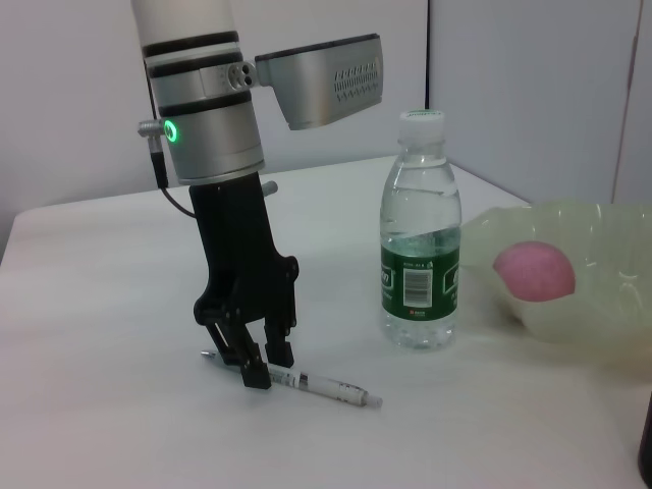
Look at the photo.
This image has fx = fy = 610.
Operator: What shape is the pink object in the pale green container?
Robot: Rounded, roughly like a ball
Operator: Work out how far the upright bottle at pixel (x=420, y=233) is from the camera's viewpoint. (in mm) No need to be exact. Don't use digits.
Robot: Four hundred thirty-nine millimetres.
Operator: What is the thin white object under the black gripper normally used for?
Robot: It looks like a pen, which is normally used for writing.
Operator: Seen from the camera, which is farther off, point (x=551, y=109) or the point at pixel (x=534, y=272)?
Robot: Point (x=551, y=109).
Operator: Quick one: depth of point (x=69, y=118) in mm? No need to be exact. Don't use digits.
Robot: Eight hundred twenty-two millimetres.
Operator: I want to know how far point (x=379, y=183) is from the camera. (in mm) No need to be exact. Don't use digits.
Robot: Eight hundred sixty-two millimetres.
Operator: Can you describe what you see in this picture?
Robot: A silver robot arm with a black gripper reaches down to a white pen on a white table, beside a clear bottle with a green label and a pale green bowl holding a pink object.
